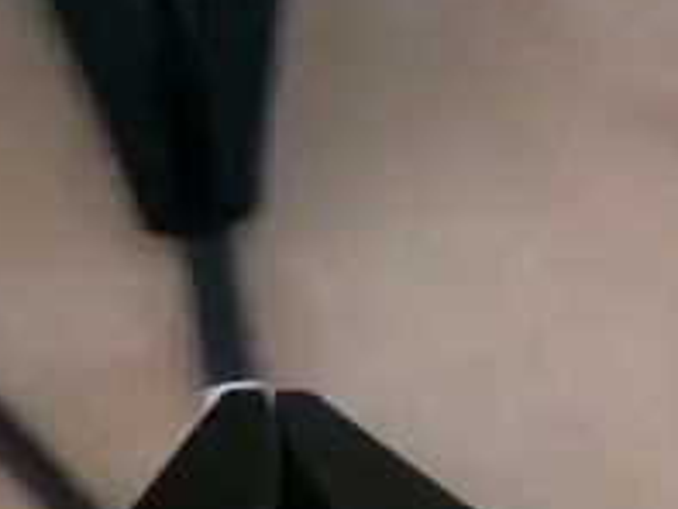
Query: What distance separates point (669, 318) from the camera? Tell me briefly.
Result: The camera sees point (669, 318) at a depth of 13.1 cm.
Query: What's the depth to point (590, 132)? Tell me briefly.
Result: From the lens, point (590, 132) is about 14.2 cm away.
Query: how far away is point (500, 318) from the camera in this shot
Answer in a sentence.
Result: The distance between the camera and point (500, 318) comes out to 12.9 cm.
